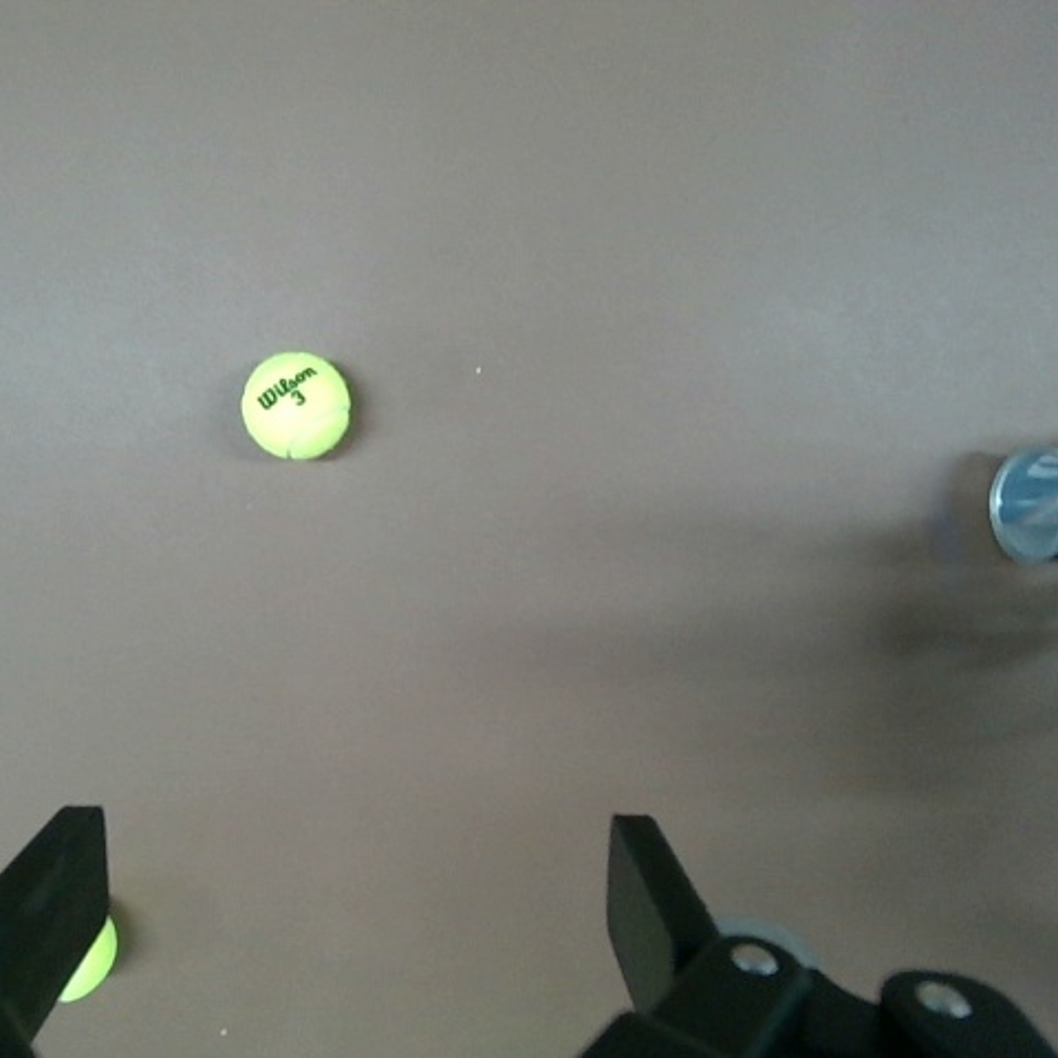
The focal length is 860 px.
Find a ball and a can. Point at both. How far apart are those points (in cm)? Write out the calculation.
Ball: at (296, 406), depth ≈ 52.6 cm
Can: at (1050, 497), depth ≈ 54.2 cm
Gap in the image plane ≈ 48.3 cm
Depth gap = 54.2 − 52.6 = 1.6 cm
Straight-line distance = √(gap in the image plane² + depth gap²) = √(48.3² + 1.6²) = 48.3 cm
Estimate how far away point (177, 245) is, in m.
0.57
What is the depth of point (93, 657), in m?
0.61
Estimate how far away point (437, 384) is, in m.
0.58
